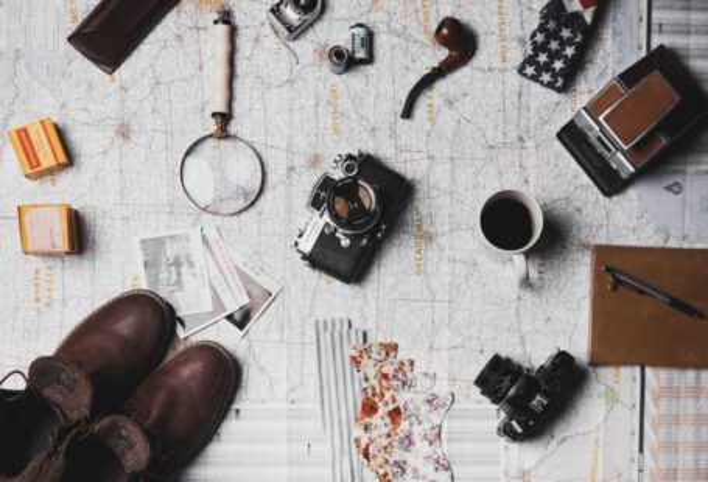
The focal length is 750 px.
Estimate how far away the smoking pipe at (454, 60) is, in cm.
129.0
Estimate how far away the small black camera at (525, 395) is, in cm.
123.9
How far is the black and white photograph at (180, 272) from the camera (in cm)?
130.7
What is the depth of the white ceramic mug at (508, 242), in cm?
120.9
